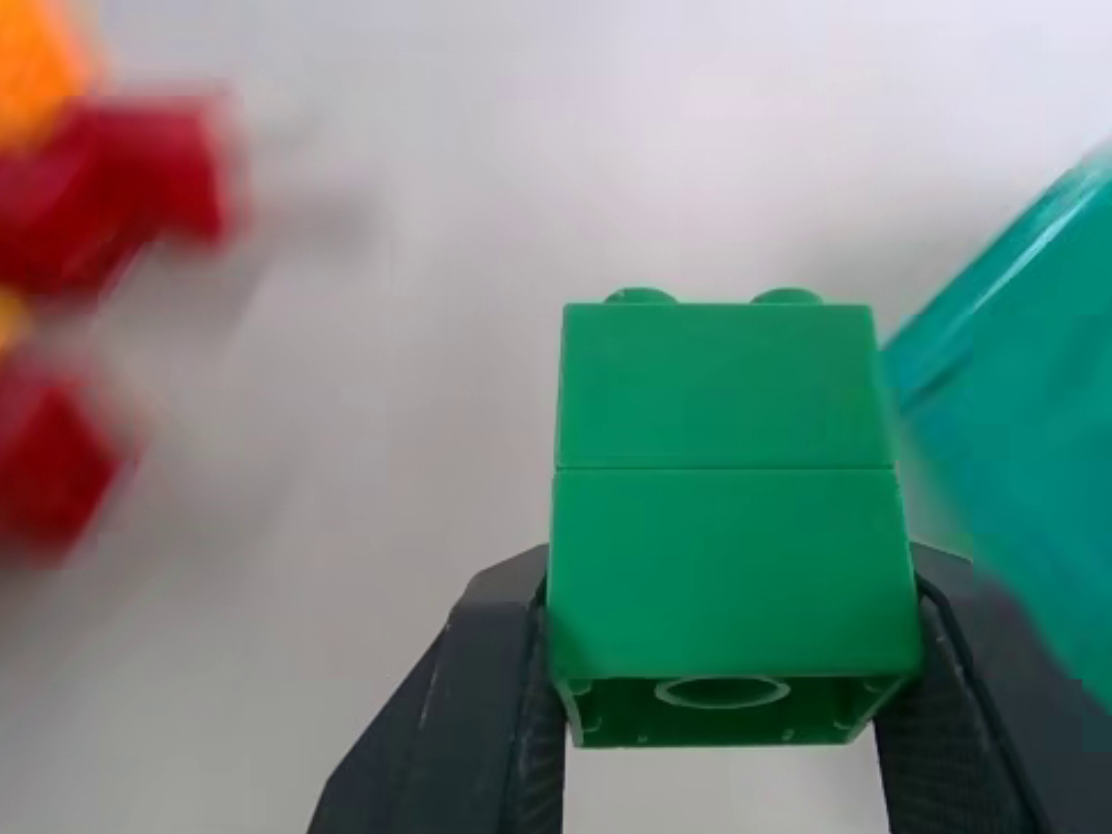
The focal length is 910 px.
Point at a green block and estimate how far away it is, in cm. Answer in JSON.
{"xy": [728, 500], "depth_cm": 8.4}
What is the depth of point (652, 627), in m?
0.078
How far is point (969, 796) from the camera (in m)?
0.066
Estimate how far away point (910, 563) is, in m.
0.081
